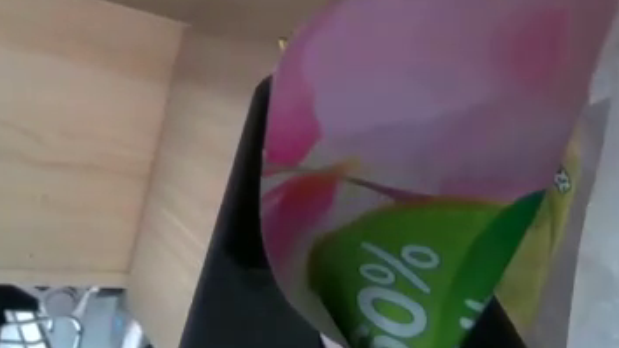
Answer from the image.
[request] Could you estimate how far the point at (x=264, y=25) is from the camera?
[A] 100.8 cm
[B] 48.3 cm
[reply] B
[request] Along the viewing direction, how far away is the point at (x=153, y=111)?
[A] 30.1 cm
[B] 125.0 cm
[C] 61.3 cm
[reply] C
[request] distance camera the point at (x=165, y=161)
[A] 42.3 cm
[B] 60.1 cm
[reply] B
